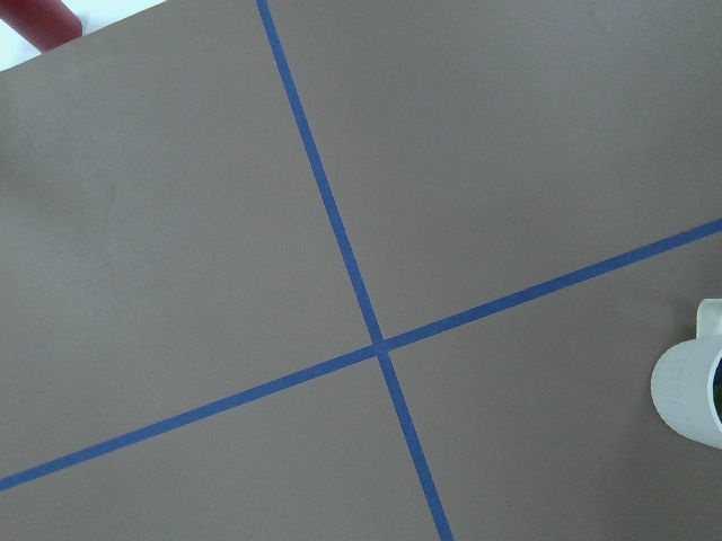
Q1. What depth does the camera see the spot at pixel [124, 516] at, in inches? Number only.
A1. 17.4

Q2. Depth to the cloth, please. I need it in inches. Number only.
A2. No cloth visible

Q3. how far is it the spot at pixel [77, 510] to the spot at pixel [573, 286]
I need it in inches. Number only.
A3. 18.1

